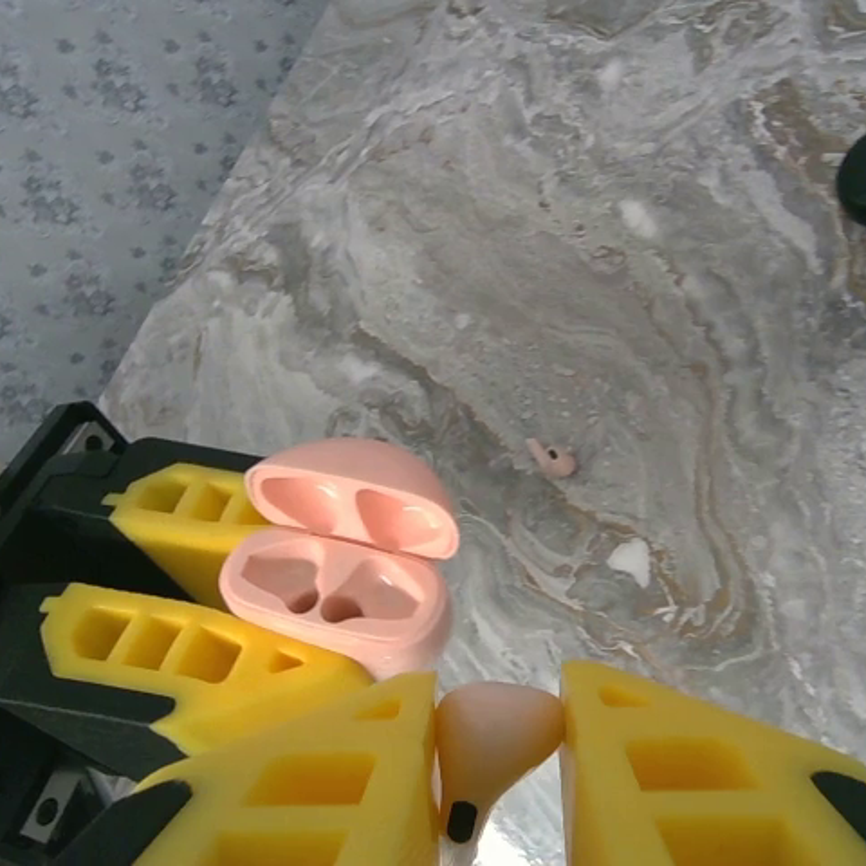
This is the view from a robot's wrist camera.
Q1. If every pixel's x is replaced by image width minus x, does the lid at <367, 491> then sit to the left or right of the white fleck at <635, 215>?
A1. right

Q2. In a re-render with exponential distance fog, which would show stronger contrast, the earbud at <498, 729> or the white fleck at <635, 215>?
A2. the earbud

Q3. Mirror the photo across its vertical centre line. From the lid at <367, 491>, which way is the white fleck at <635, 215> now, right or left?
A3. left

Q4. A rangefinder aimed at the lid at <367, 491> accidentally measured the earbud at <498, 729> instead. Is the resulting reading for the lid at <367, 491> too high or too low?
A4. too low

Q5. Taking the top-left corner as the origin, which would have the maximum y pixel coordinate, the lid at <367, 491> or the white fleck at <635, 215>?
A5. the lid

